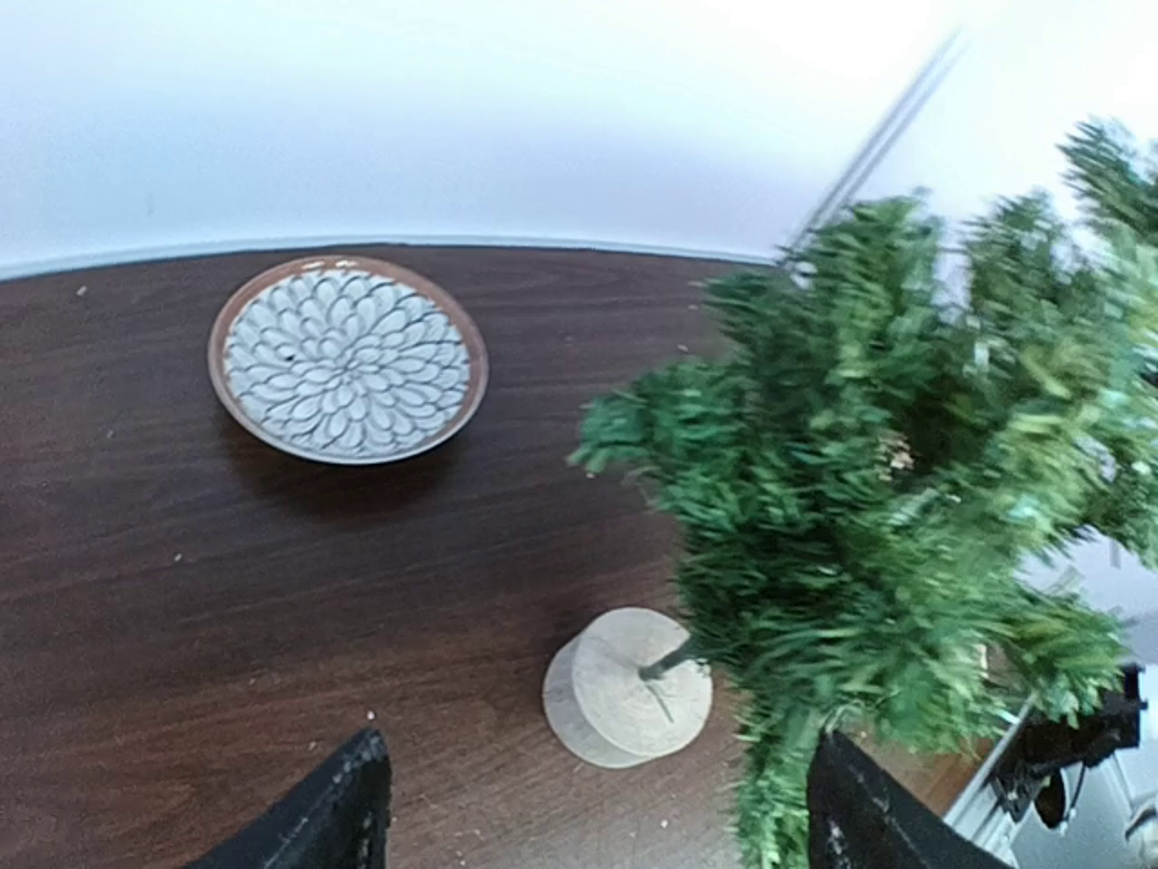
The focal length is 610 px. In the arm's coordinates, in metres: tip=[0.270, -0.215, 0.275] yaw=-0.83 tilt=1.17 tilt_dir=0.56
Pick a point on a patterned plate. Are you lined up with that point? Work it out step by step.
Patterned plate: pixel (344, 357)
Going straight down, the gripper lands at: (408, 838)
Gap right in the picture ~ -0.111 m
Gap up in the picture ~ 0.319 m
Picture right, in the arm's axes = (cos(yaw), sin(yaw)) = (cos(-0.83), sin(-0.83)) = (0.675, -0.738)
Picture up, in the arm's axes = (-sin(yaw), cos(yaw)) = (0.738, 0.675)
Move = gap right * picture right + gap up * picture up = -0.111 * (0.675, -0.738) + 0.319 * (0.738, 0.675) = (0.160, 0.297) m
Target = tip + move = (0.270, -0.215) + (0.160, 0.297) = (0.430, 0.082) m
Length of the move = sqrt(0.160**2 + 0.297**2) = 0.337 m
Lined up (within 0.02 m)? 0.337 >= 0.02, so no
